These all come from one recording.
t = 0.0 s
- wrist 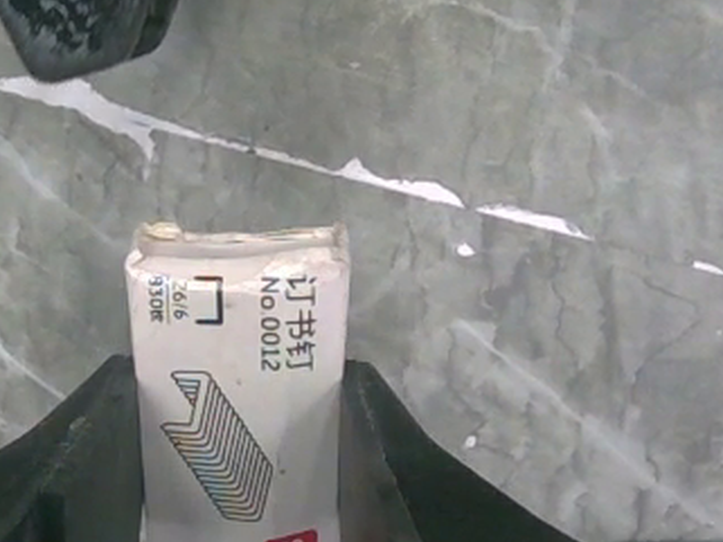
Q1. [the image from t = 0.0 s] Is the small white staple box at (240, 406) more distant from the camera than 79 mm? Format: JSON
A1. {"answer": true}

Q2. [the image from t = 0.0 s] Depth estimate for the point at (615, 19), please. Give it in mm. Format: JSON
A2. {"answer_mm": 178}

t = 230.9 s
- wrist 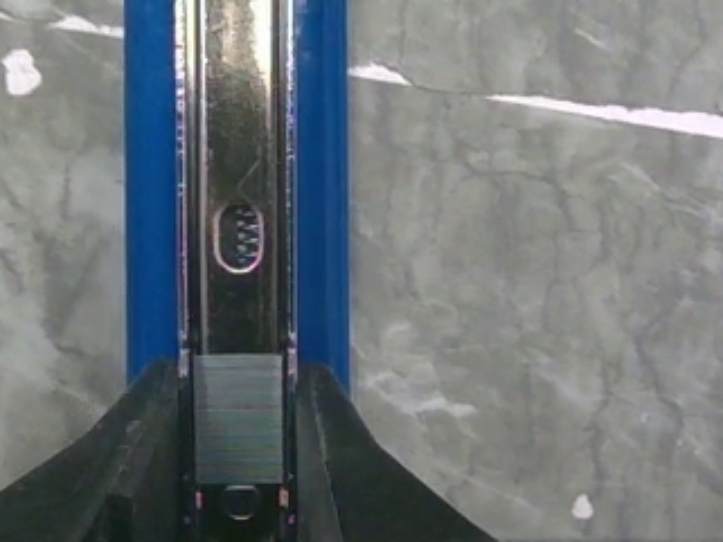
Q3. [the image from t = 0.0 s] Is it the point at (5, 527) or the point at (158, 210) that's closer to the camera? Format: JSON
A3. {"answer": "point at (5, 527)"}

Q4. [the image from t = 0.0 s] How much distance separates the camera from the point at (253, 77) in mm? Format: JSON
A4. {"answer_mm": 175}

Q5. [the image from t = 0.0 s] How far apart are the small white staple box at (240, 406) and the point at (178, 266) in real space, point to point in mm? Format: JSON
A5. {"answer_mm": 21}

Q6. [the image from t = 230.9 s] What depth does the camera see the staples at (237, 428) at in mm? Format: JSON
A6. {"answer_mm": 134}

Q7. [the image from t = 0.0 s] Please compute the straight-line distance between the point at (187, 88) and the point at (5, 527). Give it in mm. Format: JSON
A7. {"answer_mm": 109}

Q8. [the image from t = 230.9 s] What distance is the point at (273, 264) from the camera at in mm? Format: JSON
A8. {"answer_mm": 135}

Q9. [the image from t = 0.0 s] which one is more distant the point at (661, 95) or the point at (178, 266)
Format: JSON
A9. {"answer": "point at (661, 95)"}

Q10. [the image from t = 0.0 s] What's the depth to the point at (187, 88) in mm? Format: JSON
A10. {"answer_mm": 175}

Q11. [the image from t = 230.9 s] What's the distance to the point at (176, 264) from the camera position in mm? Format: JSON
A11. {"answer_mm": 141}

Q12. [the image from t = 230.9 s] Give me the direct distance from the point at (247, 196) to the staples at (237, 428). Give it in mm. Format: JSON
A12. {"answer_mm": 32}

